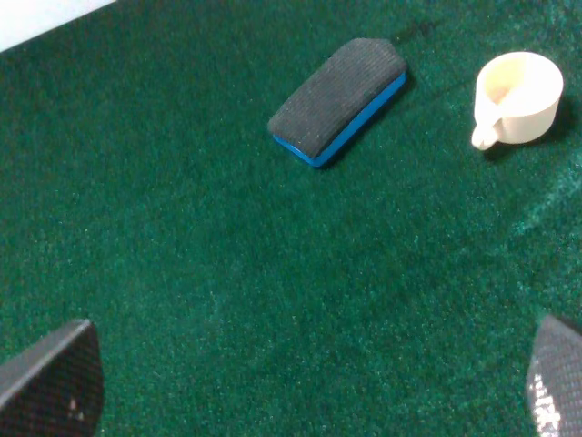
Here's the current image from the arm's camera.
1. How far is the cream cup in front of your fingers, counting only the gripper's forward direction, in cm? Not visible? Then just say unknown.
29.2cm
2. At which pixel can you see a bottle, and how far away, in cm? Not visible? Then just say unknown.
unknown
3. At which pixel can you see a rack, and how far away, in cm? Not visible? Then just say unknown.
unknown
